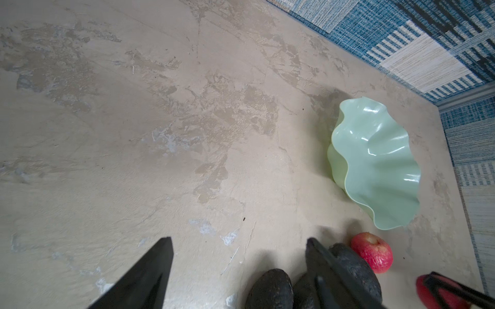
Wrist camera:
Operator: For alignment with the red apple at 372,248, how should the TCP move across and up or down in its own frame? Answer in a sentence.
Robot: It's 0.215 m right and 0.168 m down.
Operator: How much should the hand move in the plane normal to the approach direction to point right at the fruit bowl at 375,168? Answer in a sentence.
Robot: Go 0.304 m right and 0.116 m down.
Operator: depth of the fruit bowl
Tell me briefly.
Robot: Somewhere near 0.380 m.
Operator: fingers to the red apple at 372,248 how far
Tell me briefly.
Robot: 0.297 m in a straight line.
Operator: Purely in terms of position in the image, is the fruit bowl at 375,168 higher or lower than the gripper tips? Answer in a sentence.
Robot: In the image, the fruit bowl at 375,168 appears higher than the gripper tips.
